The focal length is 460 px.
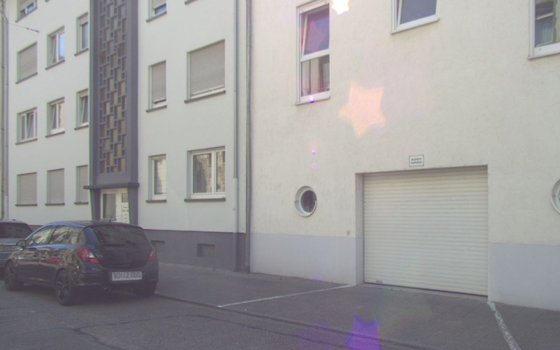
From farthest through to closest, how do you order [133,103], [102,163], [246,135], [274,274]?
[102,163] > [133,103] > [246,135] > [274,274]

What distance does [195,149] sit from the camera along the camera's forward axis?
1311cm

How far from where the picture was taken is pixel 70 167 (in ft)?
60.5

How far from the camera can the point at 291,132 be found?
10648 millimetres

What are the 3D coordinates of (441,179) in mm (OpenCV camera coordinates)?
(3056, 80, 8444)

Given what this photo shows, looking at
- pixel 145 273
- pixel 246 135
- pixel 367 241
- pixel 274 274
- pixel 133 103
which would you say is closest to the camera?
pixel 145 273

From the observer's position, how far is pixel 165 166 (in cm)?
1392

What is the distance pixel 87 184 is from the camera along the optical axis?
17500 mm

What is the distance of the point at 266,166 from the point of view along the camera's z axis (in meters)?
11.2

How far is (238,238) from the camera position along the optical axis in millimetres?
11698

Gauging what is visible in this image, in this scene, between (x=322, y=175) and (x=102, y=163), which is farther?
(x=102, y=163)

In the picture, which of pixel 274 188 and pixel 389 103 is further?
pixel 274 188

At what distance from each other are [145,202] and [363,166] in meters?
8.06

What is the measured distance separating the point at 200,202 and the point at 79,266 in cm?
511

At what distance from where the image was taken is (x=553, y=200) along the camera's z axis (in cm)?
683

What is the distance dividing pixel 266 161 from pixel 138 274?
4112mm

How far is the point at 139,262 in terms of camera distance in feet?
28.1

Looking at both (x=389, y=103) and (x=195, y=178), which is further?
(x=195, y=178)

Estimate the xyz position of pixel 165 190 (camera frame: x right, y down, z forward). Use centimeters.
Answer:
(-344, 46, 1400)

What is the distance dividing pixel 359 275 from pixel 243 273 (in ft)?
10.3

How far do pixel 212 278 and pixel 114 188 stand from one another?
23.0ft

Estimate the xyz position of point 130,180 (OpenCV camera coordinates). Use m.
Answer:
(-4.73, 0.19, 14.93)

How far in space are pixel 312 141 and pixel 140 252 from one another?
4.26 m
